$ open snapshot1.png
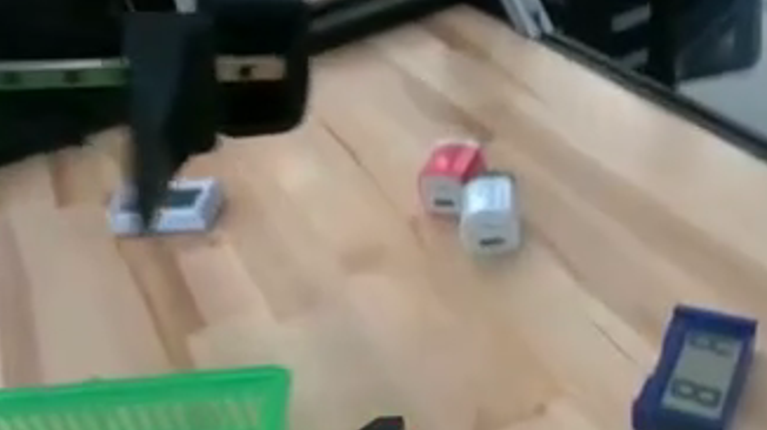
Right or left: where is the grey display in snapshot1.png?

right

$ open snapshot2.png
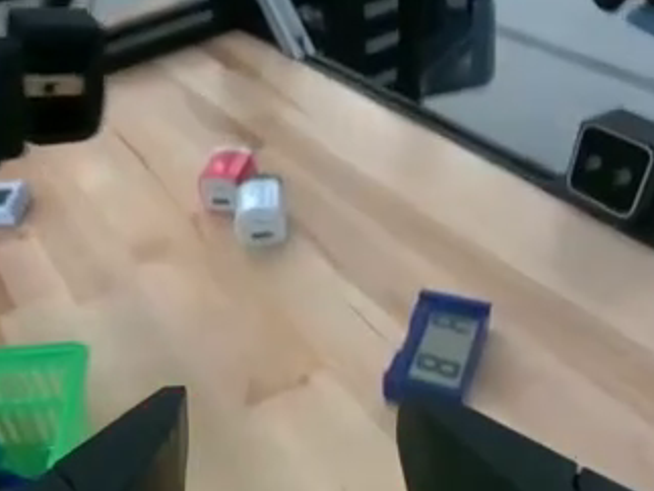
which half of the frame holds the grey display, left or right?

right

